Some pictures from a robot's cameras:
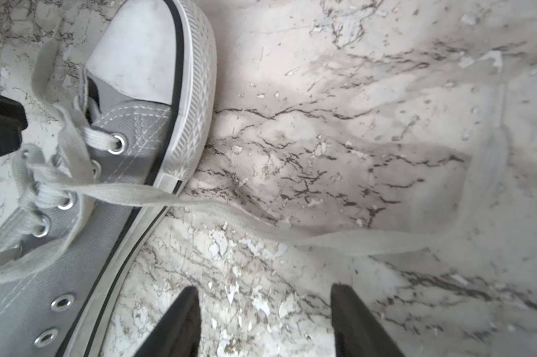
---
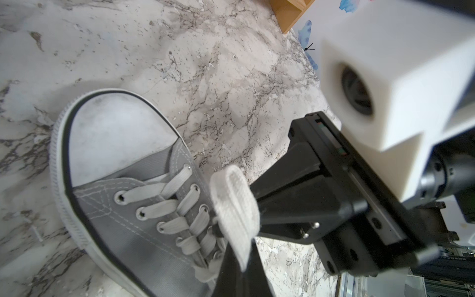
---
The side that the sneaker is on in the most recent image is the left.
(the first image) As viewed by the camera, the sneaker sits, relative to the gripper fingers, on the left.
